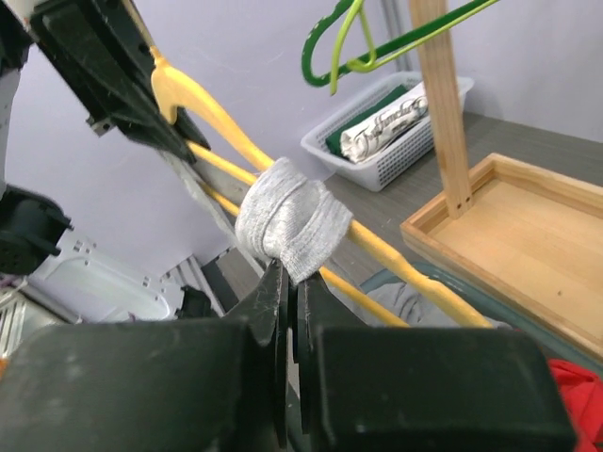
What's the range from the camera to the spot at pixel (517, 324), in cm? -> About 44.0 cm from the camera.
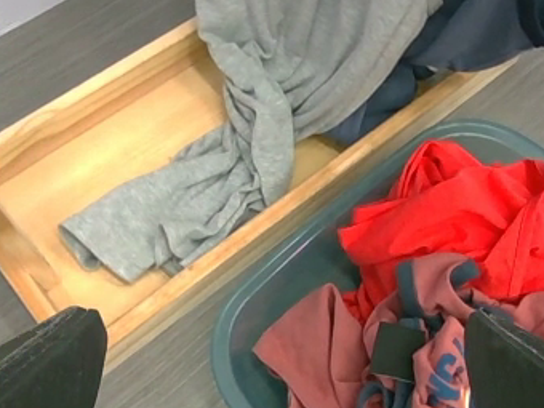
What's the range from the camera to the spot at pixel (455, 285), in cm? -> About 48.2 cm from the camera.
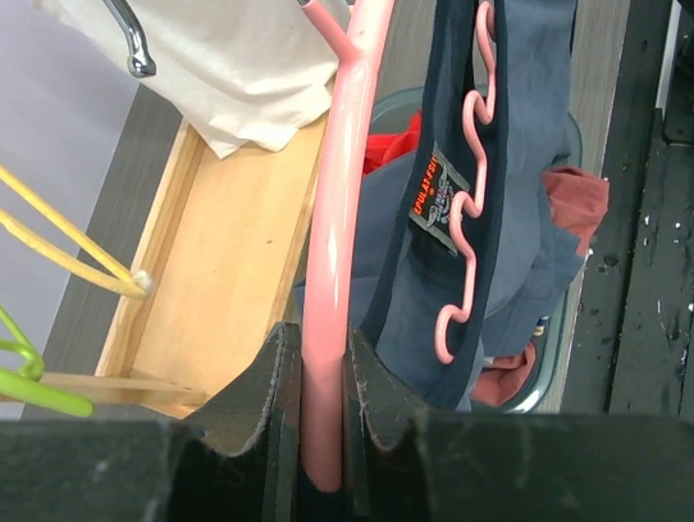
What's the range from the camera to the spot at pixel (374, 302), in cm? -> About 18.5 cm from the camera.
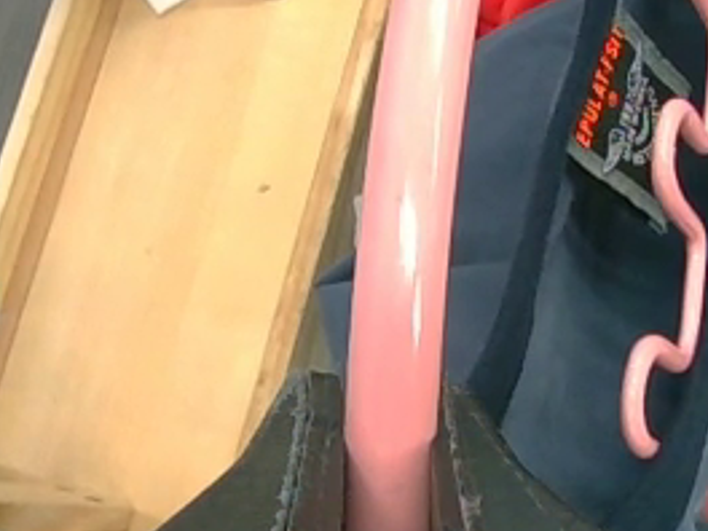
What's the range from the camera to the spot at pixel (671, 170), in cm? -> About 21.0 cm from the camera.
